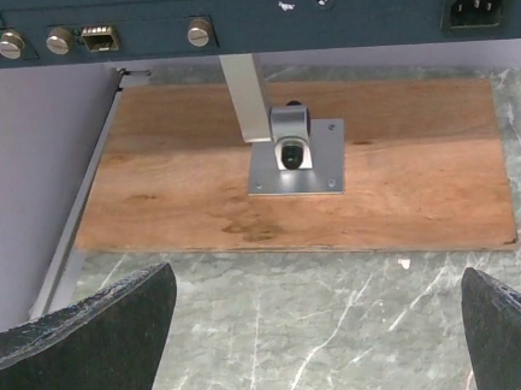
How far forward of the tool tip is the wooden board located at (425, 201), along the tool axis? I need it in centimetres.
26.5 cm
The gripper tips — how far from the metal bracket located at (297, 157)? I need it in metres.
0.375 m
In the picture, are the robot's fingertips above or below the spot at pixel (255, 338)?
above
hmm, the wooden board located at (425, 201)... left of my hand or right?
right
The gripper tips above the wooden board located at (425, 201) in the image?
no
